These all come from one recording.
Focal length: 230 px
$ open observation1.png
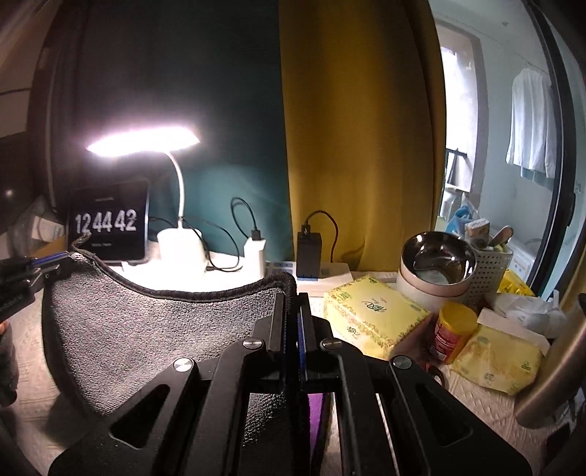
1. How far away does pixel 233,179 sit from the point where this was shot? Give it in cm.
37.4 centimeters
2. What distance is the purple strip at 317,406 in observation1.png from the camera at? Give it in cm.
17.7 centimeters
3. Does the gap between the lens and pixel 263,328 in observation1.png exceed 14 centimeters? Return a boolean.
False
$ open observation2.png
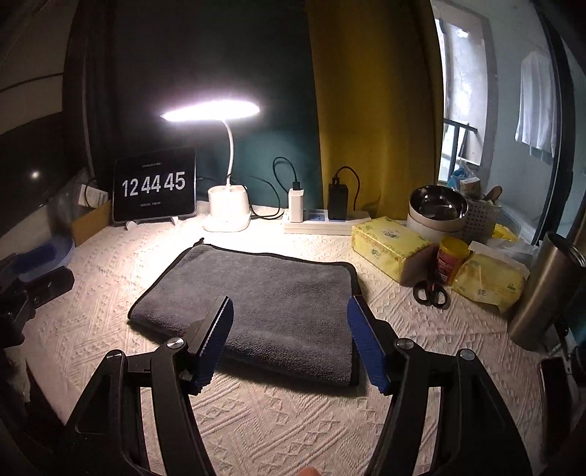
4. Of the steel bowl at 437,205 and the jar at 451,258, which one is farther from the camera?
The steel bowl
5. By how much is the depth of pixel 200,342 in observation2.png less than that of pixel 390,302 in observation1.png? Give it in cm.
18.3 centimeters
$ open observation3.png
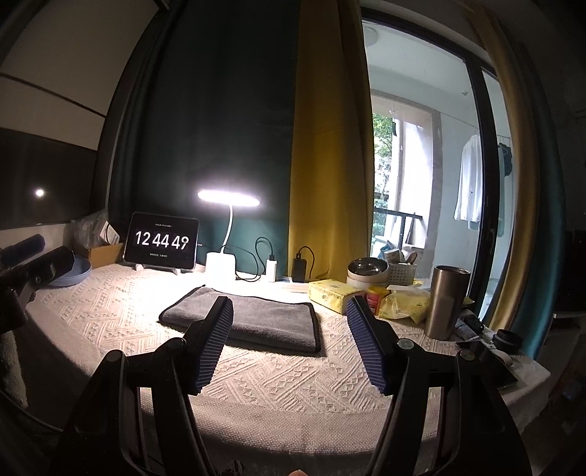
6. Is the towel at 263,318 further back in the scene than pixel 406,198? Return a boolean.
False
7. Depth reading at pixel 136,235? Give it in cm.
61.7 centimeters
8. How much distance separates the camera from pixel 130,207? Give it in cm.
70.7 centimeters
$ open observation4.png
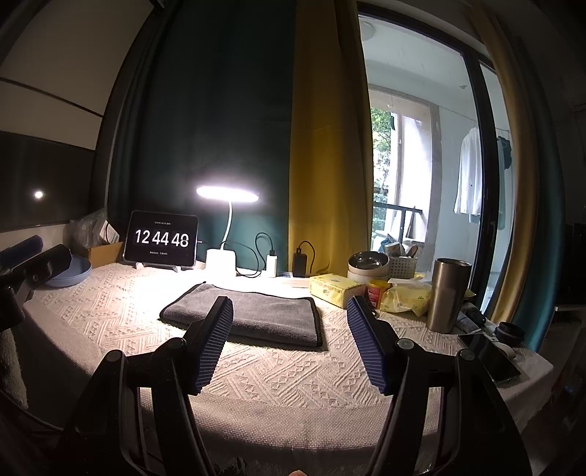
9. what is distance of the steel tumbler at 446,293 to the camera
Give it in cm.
36.0 centimeters
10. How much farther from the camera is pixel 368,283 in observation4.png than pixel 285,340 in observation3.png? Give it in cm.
19.2 centimeters
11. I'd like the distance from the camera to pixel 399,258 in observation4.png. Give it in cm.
60.2 centimeters
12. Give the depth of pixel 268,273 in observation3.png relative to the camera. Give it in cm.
64.7 centimeters
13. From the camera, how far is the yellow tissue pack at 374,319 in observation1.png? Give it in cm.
23.5 centimeters
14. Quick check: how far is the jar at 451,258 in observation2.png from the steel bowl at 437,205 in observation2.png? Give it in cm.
12.8 centimeters
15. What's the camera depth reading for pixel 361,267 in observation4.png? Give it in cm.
61.9 centimeters
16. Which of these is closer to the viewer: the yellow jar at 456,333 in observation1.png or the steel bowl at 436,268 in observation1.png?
The yellow jar
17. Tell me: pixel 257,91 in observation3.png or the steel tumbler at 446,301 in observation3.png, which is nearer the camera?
The steel tumbler at 446,301 in observation3.png
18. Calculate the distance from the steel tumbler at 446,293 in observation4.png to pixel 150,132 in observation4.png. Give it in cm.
101.2 centimeters
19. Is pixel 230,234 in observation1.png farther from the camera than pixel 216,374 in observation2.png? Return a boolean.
True
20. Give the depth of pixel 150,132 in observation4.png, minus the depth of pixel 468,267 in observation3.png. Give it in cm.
-130.1 centimeters
